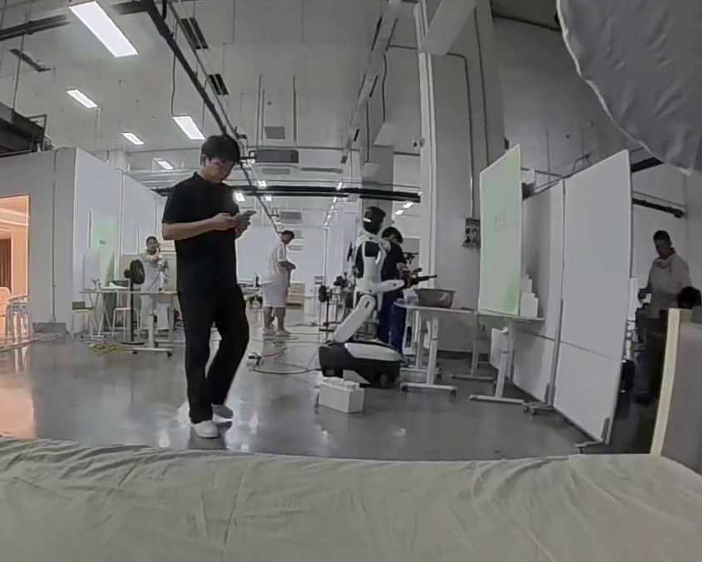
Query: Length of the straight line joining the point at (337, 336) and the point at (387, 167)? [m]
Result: Estimated: 4.173 m.
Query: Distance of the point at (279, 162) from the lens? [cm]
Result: About 772.7 cm from the camera.
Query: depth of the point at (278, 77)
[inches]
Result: Maybe 292.3 in.
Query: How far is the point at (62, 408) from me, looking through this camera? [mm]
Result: 2851 mm or so.
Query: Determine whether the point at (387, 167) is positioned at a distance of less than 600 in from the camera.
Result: Yes.
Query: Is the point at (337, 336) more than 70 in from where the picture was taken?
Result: Yes.
